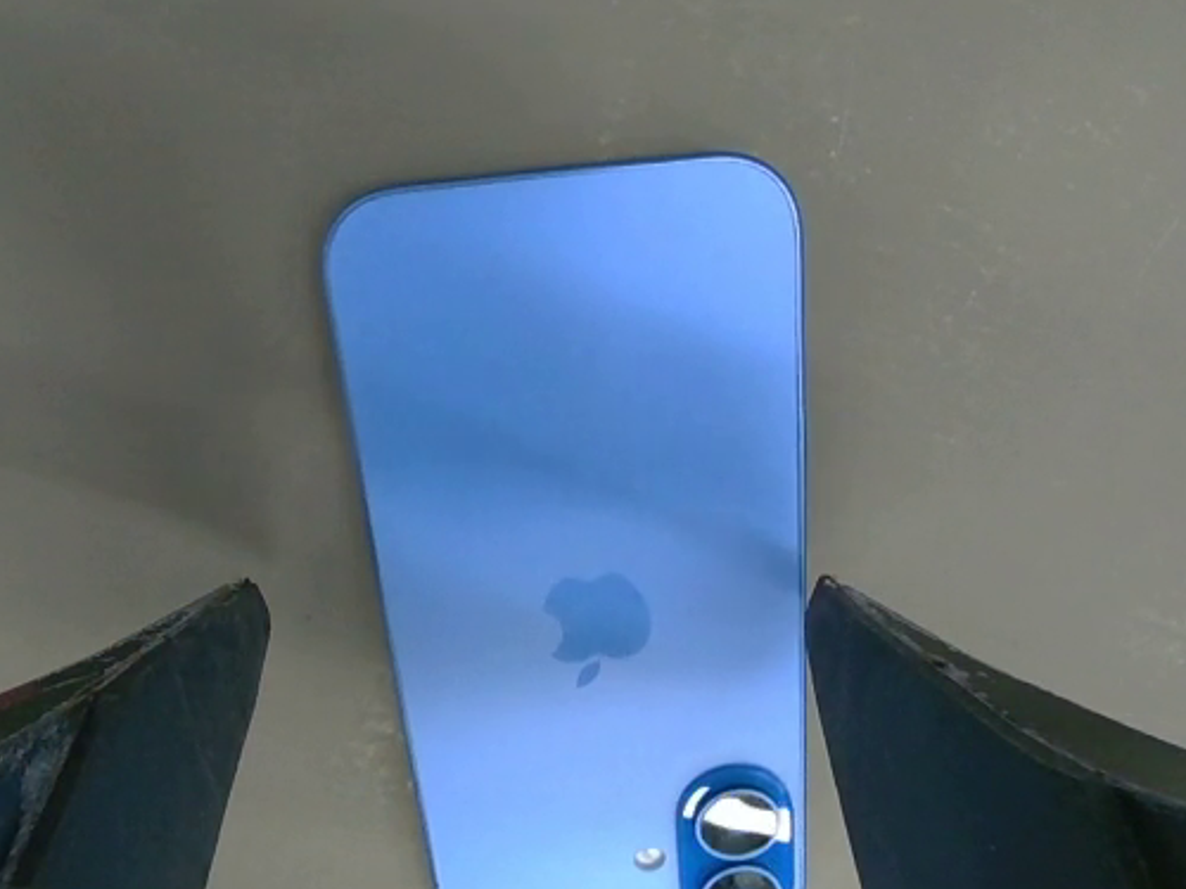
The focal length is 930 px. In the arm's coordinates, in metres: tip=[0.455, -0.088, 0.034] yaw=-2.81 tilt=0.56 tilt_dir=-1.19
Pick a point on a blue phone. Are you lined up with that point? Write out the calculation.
Blue phone: pixel (568, 340)
Spot straight below the gripper: (538, 581)
Offset right in the picture ≈ 0.004 m
Offset up in the picture ≈ 0.041 m
Picture right, in the arm's axes = (cos(yaw), sin(yaw)) = (cos(-2.81), sin(-2.81)) = (-0.946, -0.326)
Picture up, in the arm's axes = (-sin(yaw), cos(yaw)) = (0.326, -0.946)
Move = offset right × picture right + offset up × picture up = 0.004 × (-0.946, -0.326) + 0.041 × (0.326, -0.946) = (0.010, -0.040) m
Goal = tip + move = (0.455, -0.088) + (0.010, -0.040) = (0.465, -0.128) m
Length of the move = √(0.010² + (-0.040)²) = 0.041 m
Lined up (within 0.02 m)? 0.041 ≥ 0.02, so no
